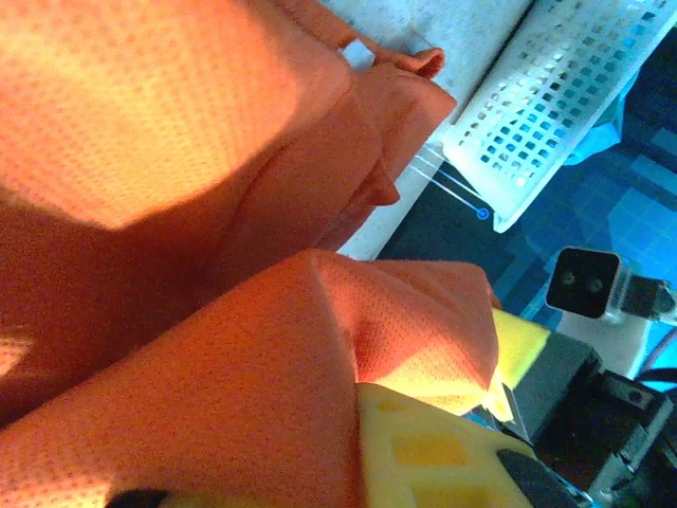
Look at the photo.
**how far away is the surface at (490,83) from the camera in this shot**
Its depth is about 39.9 centimetres.

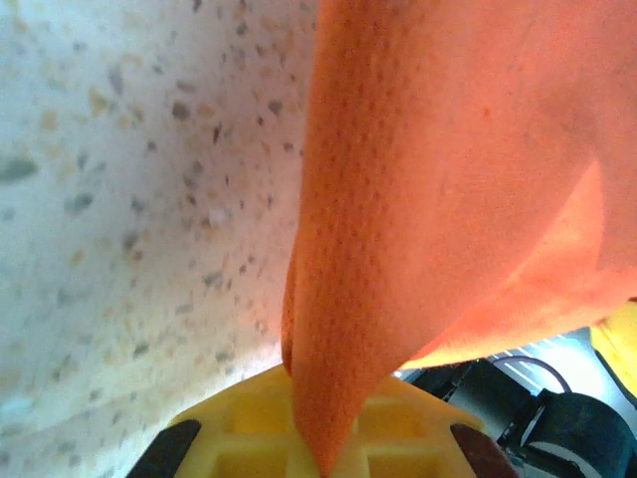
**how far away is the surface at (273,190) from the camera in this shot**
Its depth is about 7.3 centimetres.

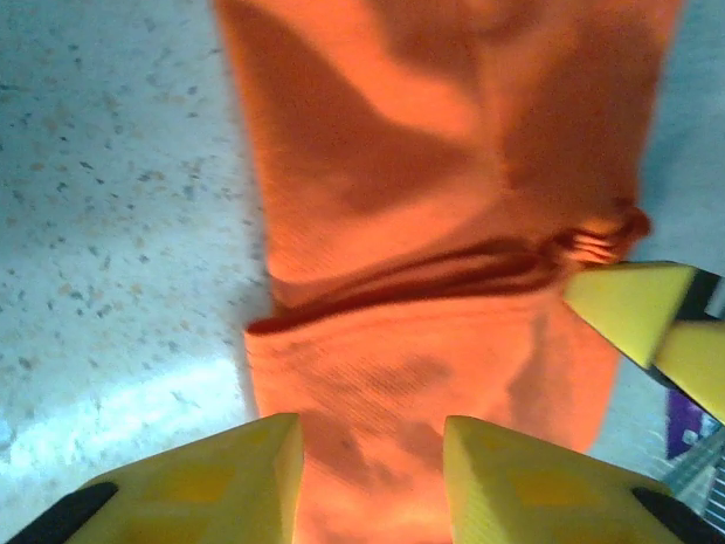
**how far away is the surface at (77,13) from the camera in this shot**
Its depth is about 10.4 centimetres.

